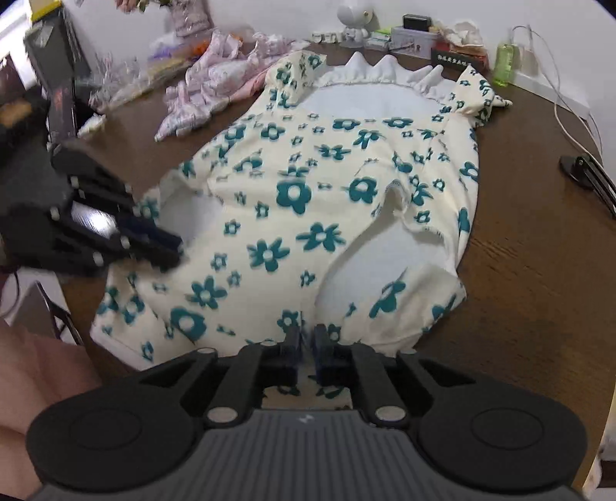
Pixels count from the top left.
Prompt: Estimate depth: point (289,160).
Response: About 27 cm.

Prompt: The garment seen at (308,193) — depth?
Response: About 24 cm.

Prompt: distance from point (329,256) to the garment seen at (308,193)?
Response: About 6 cm.

